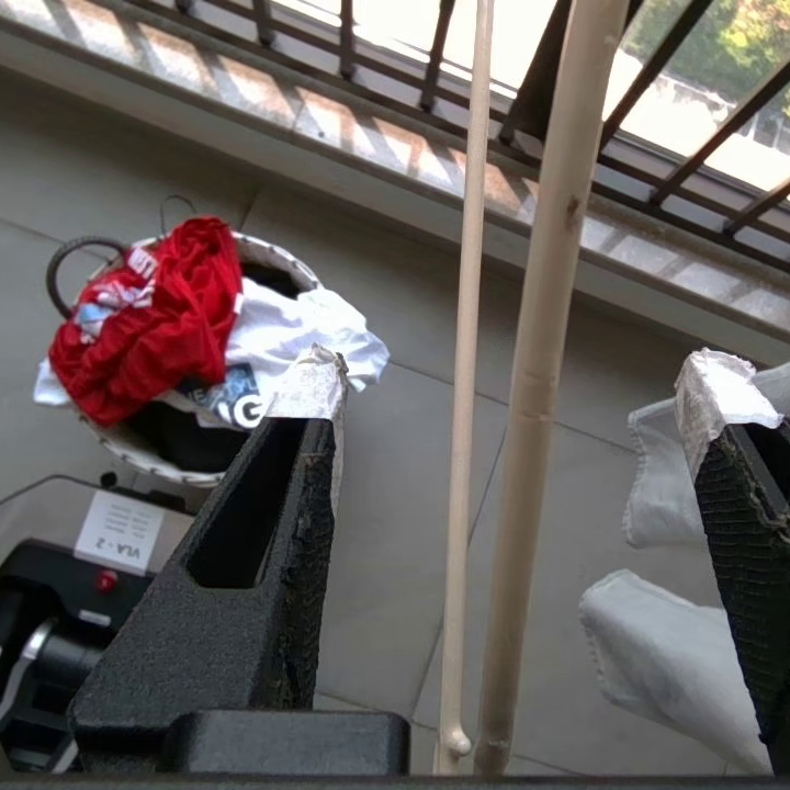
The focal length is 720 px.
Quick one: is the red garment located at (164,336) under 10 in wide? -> yes
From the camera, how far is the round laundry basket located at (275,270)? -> about 40.4 in
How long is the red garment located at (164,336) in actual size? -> about 10.1 in
